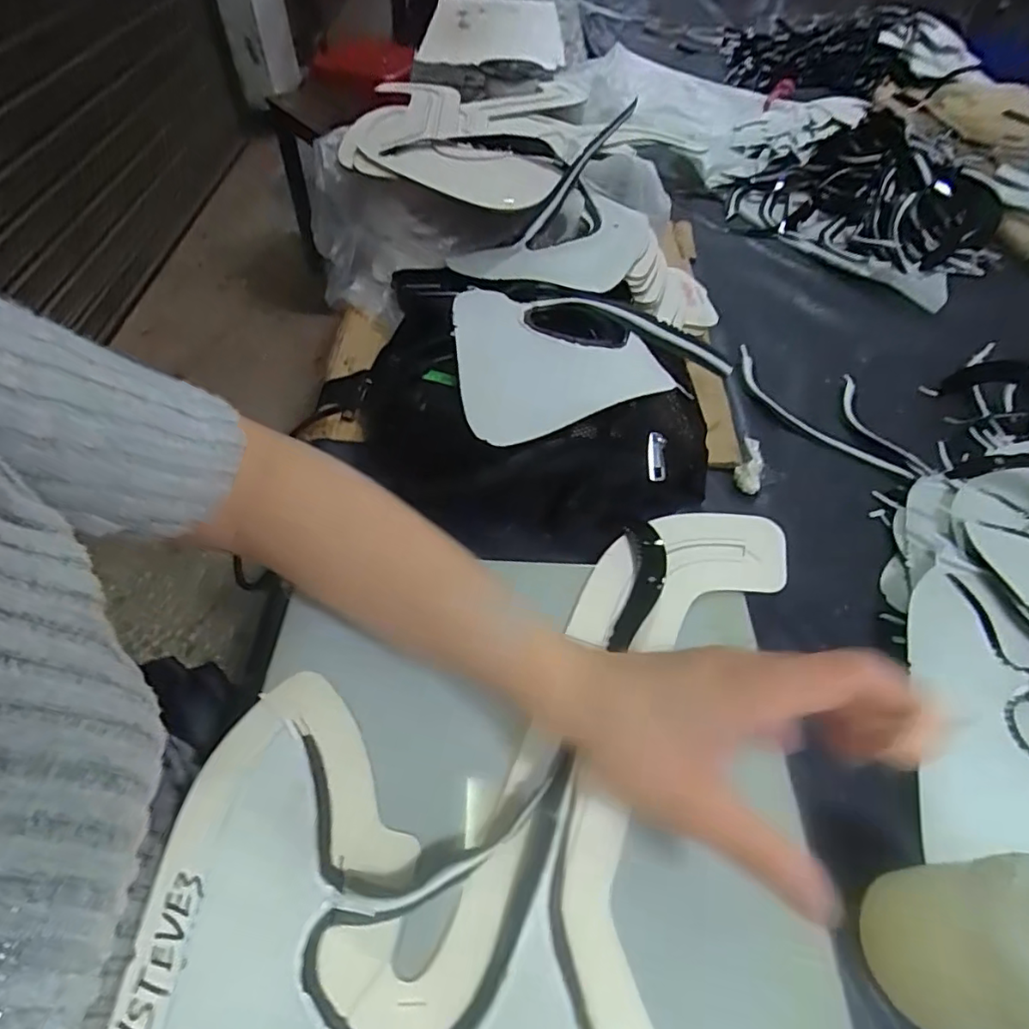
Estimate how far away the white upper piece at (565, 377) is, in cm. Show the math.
Edge pixels: (458, 384), (677, 384)
Real span ≈ 15.4 cm
Apparent span = 677 - 458 = 219 px
Focal length ≈ 590 px
Distance from the camera = focal length × real span / apparent span = 590 × 15.4 / 219 = 41.5 cm
